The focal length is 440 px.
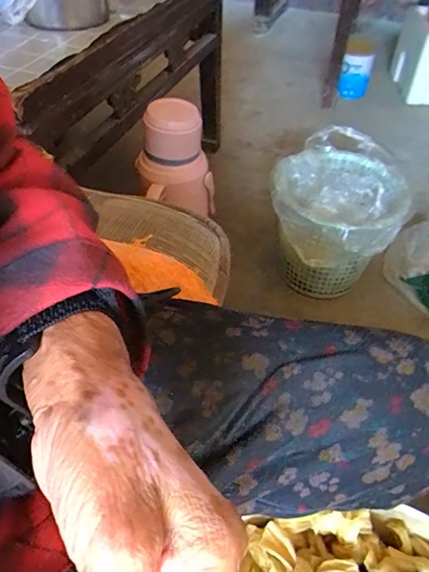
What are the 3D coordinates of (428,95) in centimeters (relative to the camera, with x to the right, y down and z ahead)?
(76.4, -67.8, 157.5)

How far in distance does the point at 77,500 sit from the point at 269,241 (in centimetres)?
97.4

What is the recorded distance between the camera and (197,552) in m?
0.149

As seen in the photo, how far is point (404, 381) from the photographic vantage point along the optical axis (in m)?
0.284

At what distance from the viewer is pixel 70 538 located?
0.455ft

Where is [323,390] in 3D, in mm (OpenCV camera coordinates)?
(70, 66, 281)

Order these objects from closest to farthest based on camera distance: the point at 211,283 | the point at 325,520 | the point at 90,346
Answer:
the point at 90,346
the point at 325,520
the point at 211,283

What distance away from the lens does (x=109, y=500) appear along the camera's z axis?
0.453 feet

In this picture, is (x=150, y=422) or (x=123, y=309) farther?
(x=123, y=309)

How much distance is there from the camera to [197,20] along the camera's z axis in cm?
103.5

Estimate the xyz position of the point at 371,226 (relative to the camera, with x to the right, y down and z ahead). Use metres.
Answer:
(0.269, -0.101, 0.755)

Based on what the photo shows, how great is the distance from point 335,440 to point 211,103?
3.978 ft

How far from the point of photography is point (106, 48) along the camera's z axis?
0.718m

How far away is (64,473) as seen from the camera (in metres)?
0.144

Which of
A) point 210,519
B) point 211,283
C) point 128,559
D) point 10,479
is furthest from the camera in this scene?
point 211,283

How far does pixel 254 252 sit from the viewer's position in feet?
3.416

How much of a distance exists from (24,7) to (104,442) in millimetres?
696

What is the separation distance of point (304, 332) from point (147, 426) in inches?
6.70

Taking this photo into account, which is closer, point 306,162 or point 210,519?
point 210,519

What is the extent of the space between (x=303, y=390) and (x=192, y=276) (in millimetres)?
195

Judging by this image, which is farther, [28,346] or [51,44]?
[51,44]

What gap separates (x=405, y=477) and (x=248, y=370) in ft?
0.402

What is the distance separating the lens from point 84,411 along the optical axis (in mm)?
153
